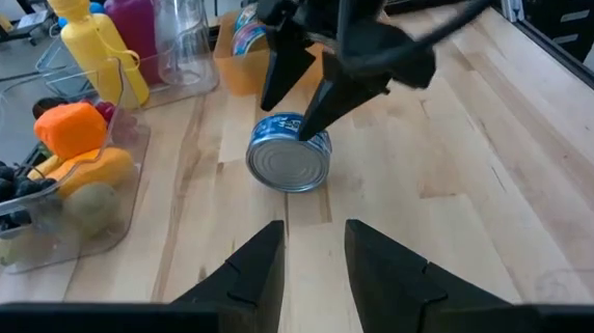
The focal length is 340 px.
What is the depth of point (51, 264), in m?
0.36
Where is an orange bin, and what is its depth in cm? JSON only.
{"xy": [242, 67], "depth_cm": 48.0}
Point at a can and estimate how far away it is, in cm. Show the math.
Pixel: (288, 161)
Edges: (249, 144), (329, 160)
Size in pixels = √((329 − 249)² + (160 − 144)²) = 82 px
True size ≈ 7.8 cm
Distance = focal length × true size ÷ size in pixels = 340 × 7.8 ÷ 82 = 32.3 cm
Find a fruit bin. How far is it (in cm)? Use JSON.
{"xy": [80, 210], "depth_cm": 33.4}
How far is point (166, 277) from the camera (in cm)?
32.1
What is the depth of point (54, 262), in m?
0.36
